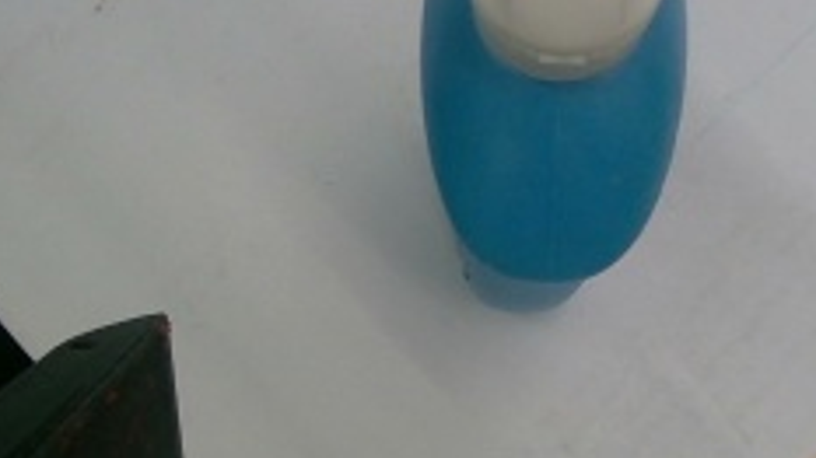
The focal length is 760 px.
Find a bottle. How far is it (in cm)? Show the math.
Position in the image: (555, 131)
Endpoints: (422, 97), (681, 97)
Apparent span = 681 - 422 = 259 px
Actual span ≈ 5.1 cm
Distance = focal length · actual span / apparent span = 760 · 5.1 / 259 = 15.0 cm
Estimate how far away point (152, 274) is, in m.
0.320
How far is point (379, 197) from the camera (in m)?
0.314
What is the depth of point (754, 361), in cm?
29.8
